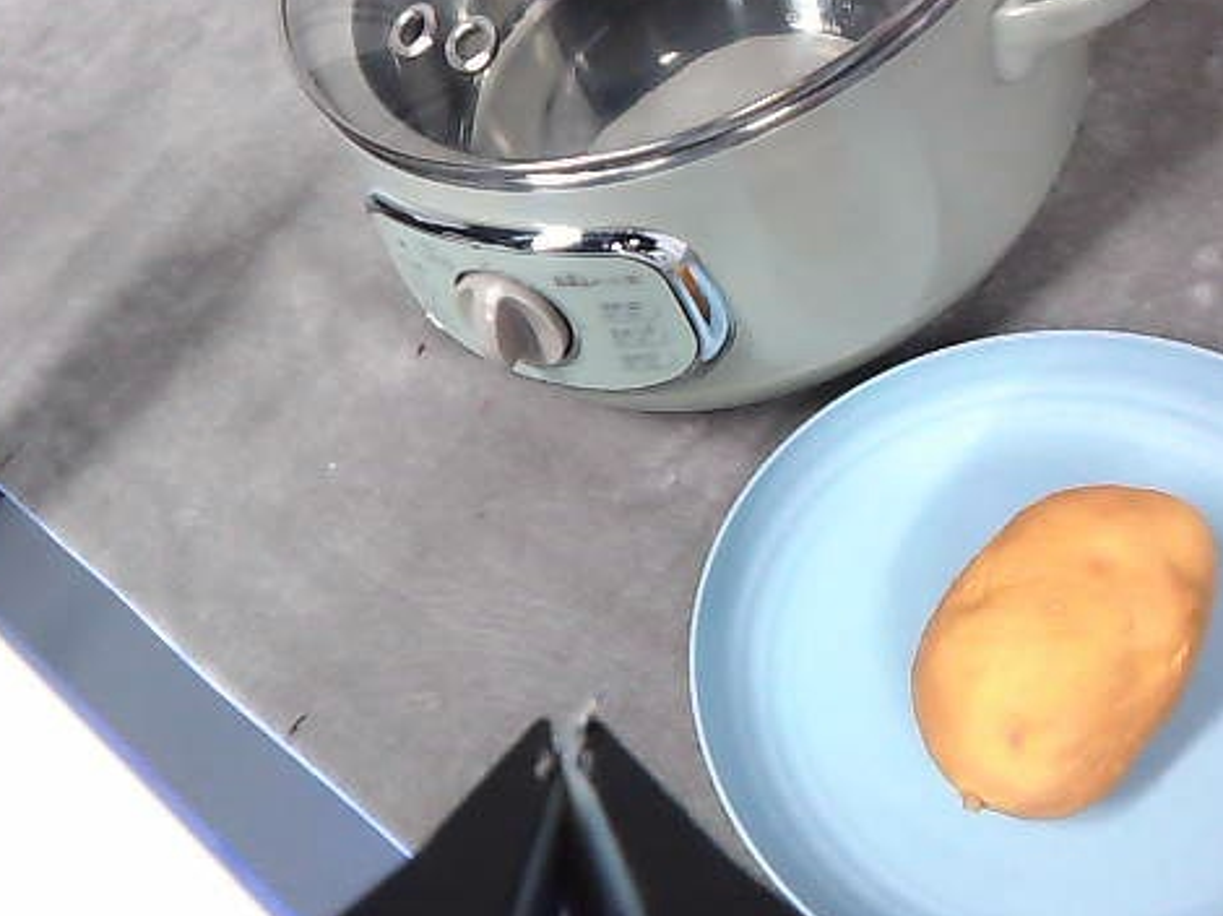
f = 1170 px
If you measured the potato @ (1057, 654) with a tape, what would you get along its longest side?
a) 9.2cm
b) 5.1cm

a

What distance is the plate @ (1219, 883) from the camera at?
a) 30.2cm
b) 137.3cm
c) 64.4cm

a

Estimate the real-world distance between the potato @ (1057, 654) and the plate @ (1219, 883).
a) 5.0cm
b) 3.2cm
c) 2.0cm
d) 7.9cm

d

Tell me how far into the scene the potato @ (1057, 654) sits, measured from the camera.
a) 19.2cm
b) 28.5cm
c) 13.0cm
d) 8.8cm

b

